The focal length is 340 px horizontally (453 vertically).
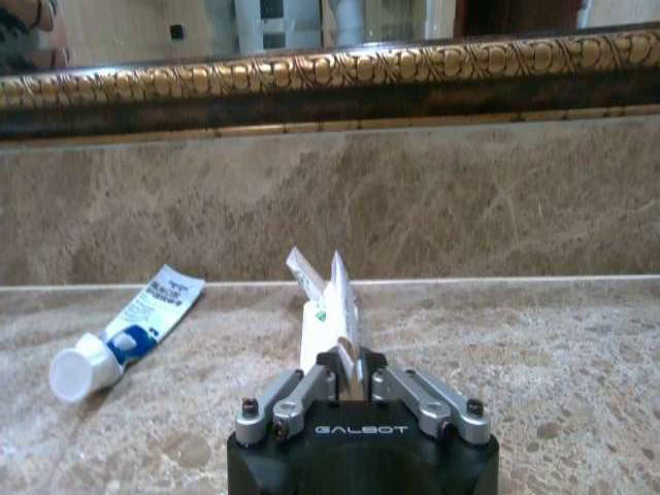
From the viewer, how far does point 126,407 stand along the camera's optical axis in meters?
0.244

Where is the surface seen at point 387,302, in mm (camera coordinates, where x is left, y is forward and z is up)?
(-54, 338, -35)

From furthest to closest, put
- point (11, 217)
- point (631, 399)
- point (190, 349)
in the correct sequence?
1. point (11, 217)
2. point (190, 349)
3. point (631, 399)

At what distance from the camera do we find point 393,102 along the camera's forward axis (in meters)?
0.323

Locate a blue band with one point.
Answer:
(129, 331)

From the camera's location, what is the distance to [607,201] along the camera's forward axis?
1.093ft

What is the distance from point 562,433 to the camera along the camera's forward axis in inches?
8.09

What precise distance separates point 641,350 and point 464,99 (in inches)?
8.30

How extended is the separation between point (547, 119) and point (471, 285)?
0.458 feet

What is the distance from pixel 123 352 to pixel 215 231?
0.133 meters

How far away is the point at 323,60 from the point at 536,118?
208 mm

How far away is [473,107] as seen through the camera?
32.0 cm

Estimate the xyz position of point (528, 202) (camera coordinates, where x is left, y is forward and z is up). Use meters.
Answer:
(-0.198, 0.339, 0.041)

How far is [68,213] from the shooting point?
378 millimetres

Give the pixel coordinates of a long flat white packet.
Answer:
(332, 300)

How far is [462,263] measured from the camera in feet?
1.180

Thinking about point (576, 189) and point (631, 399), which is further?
point (576, 189)

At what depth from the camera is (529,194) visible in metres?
0.337

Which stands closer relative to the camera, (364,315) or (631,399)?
(631,399)
